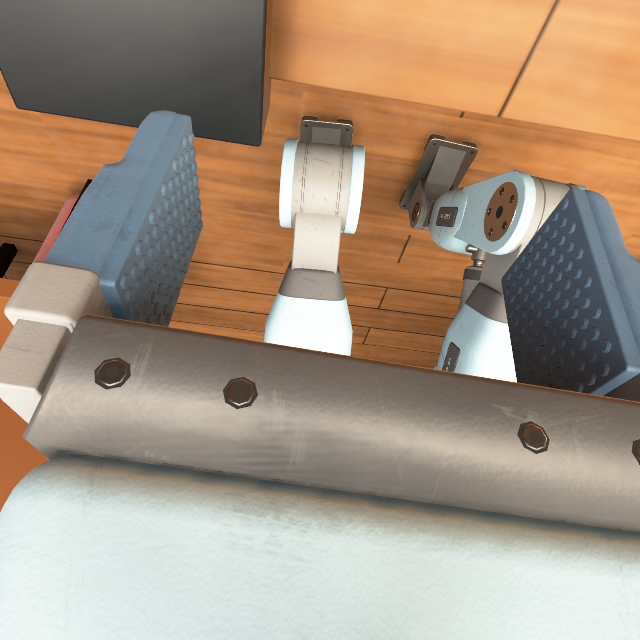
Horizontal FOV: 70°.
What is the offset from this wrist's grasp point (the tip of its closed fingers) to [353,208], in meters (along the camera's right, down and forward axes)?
(0.034, -0.127, 0.519)

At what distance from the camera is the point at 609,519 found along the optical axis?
0.203 feet

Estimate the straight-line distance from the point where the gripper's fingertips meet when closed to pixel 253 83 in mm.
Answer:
135

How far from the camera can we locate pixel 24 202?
135.7 cm

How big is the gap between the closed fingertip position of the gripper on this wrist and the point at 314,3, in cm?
14.9

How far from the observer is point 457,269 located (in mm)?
1497

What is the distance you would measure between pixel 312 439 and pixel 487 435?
26 millimetres

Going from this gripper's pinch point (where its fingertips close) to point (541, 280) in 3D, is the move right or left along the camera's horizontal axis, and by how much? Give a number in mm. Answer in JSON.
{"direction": "right", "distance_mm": 45}

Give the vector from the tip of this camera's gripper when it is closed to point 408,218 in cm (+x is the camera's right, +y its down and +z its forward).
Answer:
(24.4, -26.5, 119.9)

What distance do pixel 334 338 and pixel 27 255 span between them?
1374mm

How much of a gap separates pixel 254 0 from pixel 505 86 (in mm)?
136

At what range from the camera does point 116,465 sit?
0.06 meters

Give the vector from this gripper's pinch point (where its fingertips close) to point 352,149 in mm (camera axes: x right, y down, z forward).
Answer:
(33, -214, 527)

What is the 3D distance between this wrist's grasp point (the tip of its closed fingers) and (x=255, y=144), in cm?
14.8

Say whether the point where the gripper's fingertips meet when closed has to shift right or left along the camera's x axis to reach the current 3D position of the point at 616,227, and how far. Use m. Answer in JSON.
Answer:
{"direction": "right", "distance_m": 0.056}

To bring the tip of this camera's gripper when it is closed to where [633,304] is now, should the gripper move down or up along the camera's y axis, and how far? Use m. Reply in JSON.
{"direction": "down", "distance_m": 0.028}

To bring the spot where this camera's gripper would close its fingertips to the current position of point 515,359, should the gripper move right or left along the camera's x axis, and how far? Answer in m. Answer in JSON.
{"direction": "right", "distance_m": 0.041}

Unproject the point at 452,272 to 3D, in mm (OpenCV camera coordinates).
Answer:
(440, -158, 1510)

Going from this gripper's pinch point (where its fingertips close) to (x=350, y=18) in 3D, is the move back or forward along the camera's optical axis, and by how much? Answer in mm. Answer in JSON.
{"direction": "forward", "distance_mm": 93}

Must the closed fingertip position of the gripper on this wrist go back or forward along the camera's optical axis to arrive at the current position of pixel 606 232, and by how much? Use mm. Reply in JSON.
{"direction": "back", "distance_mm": 22}
